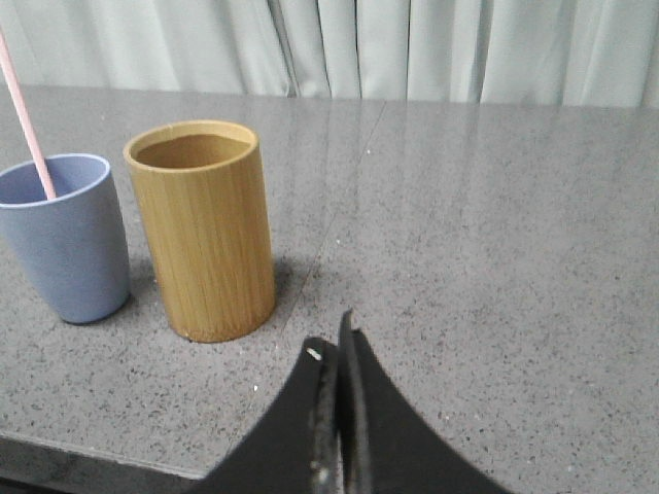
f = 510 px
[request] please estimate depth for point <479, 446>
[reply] Point <479, 446> sits about 27.6 centimeters away.
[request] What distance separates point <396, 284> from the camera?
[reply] Point <396, 284> sits about 39.6 centimeters away.
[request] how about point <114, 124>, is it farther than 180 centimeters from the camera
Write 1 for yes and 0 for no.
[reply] 0
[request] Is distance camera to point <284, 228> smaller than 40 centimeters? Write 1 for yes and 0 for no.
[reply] 0
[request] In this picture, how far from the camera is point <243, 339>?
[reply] Around 35.2 centimeters.
